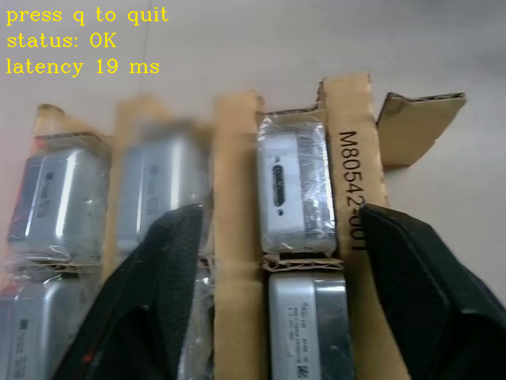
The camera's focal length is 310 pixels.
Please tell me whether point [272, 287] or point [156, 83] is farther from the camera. point [156, 83]
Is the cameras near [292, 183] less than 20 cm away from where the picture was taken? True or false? true
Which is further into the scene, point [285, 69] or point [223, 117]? point [285, 69]
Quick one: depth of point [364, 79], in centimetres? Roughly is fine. 11 cm
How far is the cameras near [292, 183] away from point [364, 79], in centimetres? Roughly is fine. 5 cm
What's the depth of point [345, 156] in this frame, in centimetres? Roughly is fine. 11 cm
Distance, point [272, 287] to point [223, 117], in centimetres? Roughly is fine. 6 cm
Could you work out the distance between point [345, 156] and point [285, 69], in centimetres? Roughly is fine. 7 cm
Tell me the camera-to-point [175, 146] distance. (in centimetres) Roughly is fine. 11 cm
